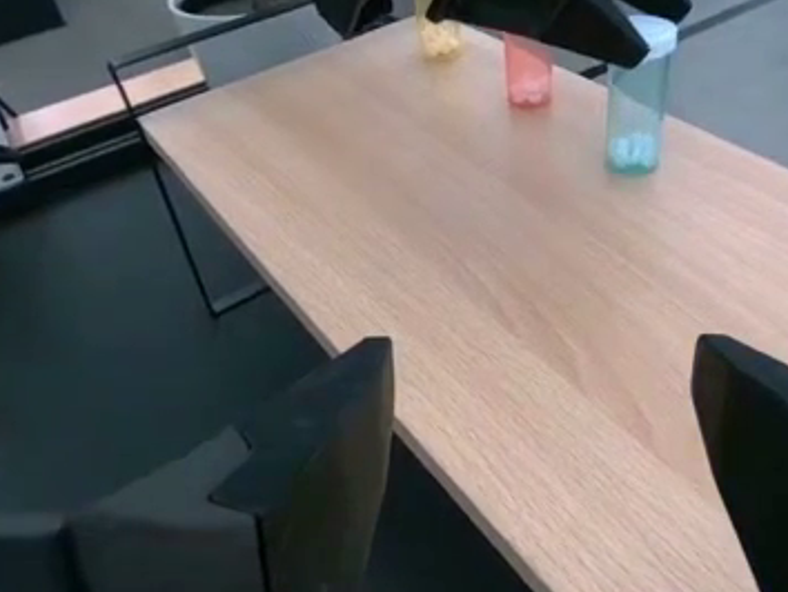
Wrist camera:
Input: How far ahead of your fingertips is the pink bottle at pixel (524,70), counting only the way the gripper faces?
A. 0.263 m
B. 0.127 m
Output: A
Input: How far ahead of the fingertips is the yellow bottle at pixel (441,41), measured along the gripper's pointing direction?
A. 0.329 m
B. 0.482 m
Output: A
Input: Is the robot's tool lined up with the yellow bottle at pixel (441,41), allowing 0.018 m of error?
A. Yes
B. No
Output: B
Input: Is my end effector aligned on the pink bottle at pixel (524,70) inside 0.04 m?
A. No
B. Yes
Output: B
